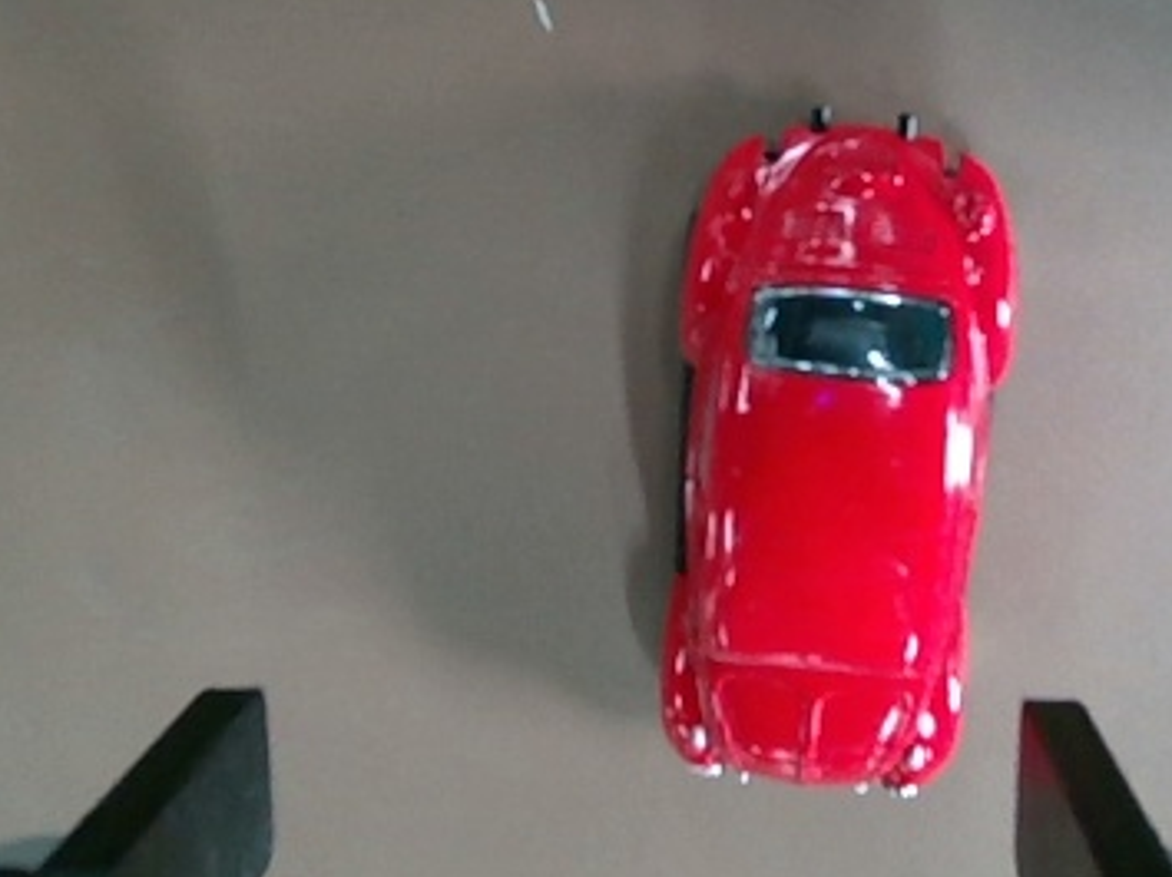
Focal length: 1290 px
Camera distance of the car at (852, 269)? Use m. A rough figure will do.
0.16
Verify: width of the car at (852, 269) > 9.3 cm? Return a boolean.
False
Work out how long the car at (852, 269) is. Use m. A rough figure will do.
0.10
